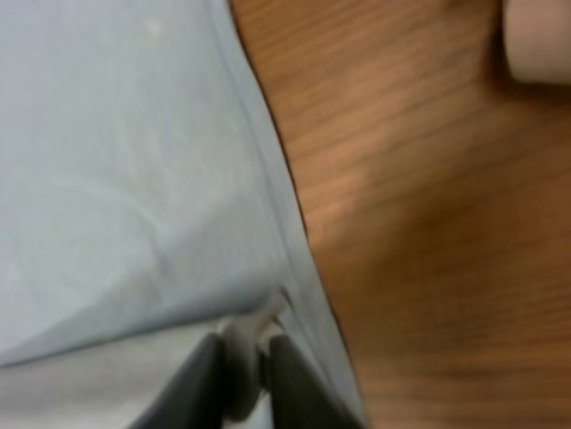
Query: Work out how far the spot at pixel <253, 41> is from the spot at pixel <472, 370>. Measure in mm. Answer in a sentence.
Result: I'd say 154 mm.
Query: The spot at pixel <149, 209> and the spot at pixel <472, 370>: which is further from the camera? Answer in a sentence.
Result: The spot at pixel <149, 209> lies farther out.
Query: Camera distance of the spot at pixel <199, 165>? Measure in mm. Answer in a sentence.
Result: The depth is 170 mm.
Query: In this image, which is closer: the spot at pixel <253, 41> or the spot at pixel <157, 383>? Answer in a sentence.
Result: I'd say the spot at pixel <253, 41>.
